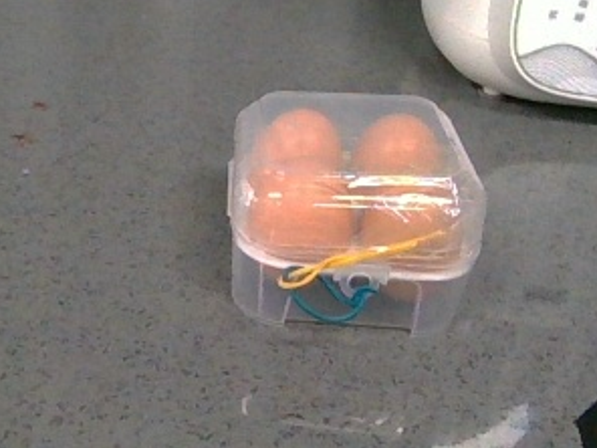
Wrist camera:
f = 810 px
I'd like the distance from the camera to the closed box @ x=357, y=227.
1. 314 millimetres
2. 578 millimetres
1

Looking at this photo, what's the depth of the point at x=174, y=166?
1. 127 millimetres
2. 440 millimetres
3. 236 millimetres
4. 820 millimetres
2

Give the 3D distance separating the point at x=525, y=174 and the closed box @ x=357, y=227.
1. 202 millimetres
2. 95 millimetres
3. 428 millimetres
1

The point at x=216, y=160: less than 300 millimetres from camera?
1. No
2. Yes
1

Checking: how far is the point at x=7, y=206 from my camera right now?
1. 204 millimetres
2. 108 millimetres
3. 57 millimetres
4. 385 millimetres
4

